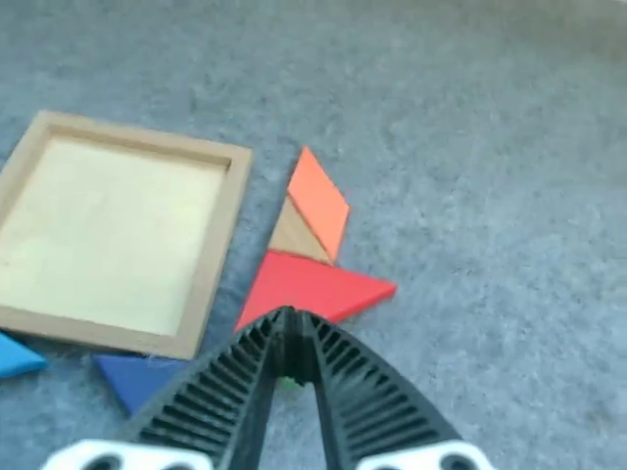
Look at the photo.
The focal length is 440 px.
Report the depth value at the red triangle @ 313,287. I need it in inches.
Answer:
About 8.4 in.
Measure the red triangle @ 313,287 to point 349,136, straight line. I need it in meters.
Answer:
Best guess: 0.108 m.
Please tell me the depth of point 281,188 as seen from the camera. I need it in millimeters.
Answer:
It's about 250 mm away.
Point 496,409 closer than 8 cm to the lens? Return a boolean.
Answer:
false
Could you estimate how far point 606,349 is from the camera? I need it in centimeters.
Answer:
Approximately 22.3 cm.
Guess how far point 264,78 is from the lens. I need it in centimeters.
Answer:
29.0 cm.
